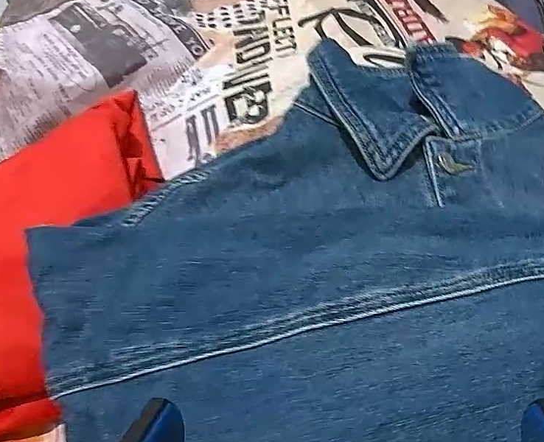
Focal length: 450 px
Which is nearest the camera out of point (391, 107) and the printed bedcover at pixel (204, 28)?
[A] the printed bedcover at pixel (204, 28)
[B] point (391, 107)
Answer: [B]
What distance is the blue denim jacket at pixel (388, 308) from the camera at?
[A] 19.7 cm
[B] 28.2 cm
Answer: [A]
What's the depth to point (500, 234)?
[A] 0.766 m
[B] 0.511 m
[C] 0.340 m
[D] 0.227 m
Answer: [D]
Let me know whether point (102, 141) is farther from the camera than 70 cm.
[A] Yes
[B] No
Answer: [B]
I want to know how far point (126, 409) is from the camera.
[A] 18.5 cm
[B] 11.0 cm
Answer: [A]
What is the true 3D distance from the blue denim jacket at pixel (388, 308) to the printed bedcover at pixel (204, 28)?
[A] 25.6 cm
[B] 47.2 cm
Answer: [B]
